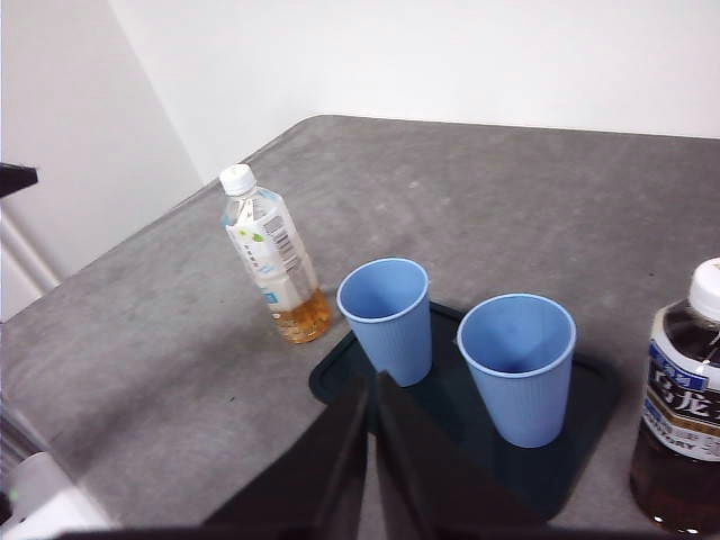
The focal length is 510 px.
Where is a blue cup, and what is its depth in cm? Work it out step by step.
Position in the image: (515, 338)
Endpoints: (499, 296), (559, 431)
Size in the image = √((559 − 499)² + (431 − 296)²) = 148 px
True size ≈ 11.9 cm
Depth = focal length × true size / size in the image = 510 × 11.9 / 148 = 41.0 cm
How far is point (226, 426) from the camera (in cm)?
51.4
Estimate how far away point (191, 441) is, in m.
0.511
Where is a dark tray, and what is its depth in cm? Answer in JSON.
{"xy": [541, 475], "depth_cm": 39.5}
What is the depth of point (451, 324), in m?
0.538
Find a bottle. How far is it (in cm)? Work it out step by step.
Position in the image: (259, 224)
Endpoints: (246, 266), (299, 238)
Size in the image = √((299 − 246)² + (266 − 238)²) = 60 px
True size ≈ 6.0 cm
Depth = focal length × true size / size in the image = 510 × 6.0 / 60 = 51.0 cm
